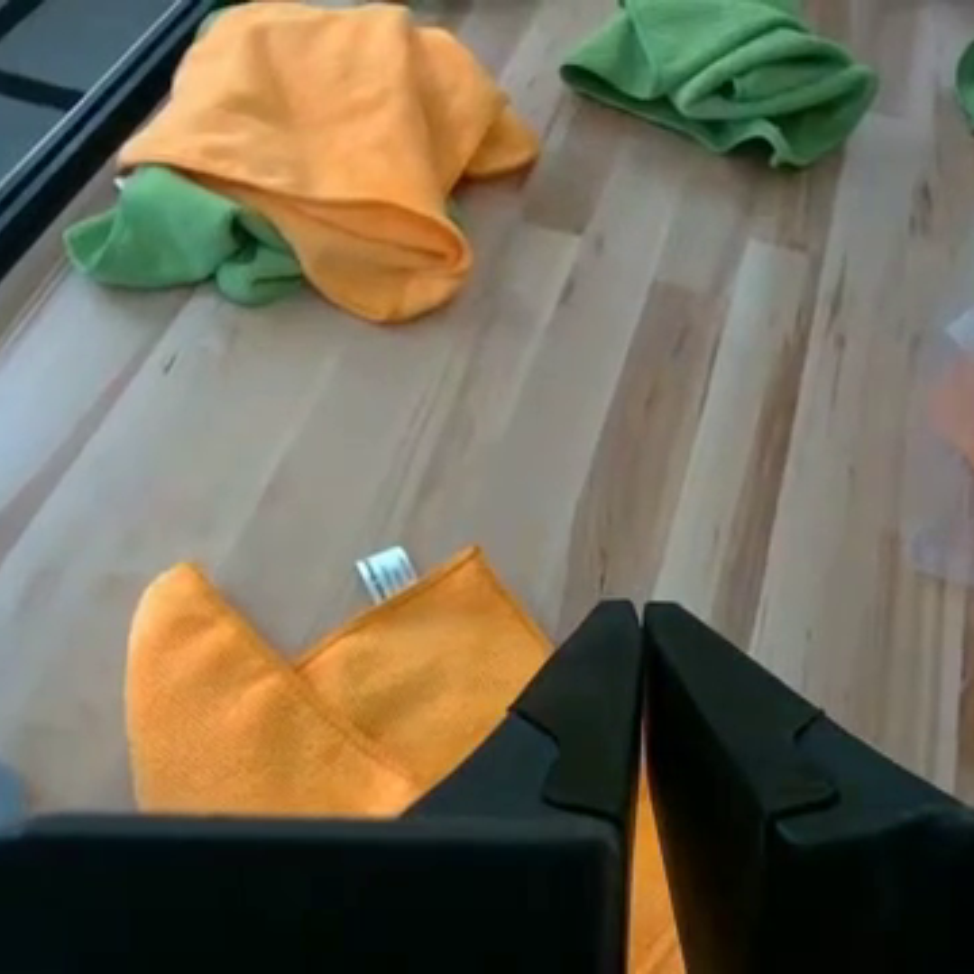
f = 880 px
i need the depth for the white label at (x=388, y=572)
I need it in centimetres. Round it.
Its depth is about 37 cm.
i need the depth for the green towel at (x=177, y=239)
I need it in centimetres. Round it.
Its depth is about 44 cm.
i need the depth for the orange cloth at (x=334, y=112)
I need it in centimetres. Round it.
Its depth is about 47 cm.
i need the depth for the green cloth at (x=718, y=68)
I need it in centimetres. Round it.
Its depth is about 50 cm.
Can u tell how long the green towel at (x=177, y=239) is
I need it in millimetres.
About 106 mm.
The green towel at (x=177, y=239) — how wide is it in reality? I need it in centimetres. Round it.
Something like 5 cm.
